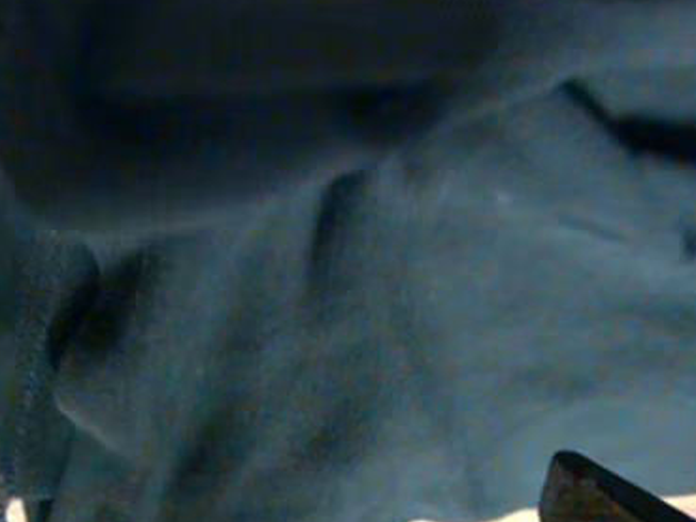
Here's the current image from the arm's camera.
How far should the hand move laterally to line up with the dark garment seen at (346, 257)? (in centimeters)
Right 1.9 cm.

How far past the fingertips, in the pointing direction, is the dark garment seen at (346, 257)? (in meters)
0.050 m.

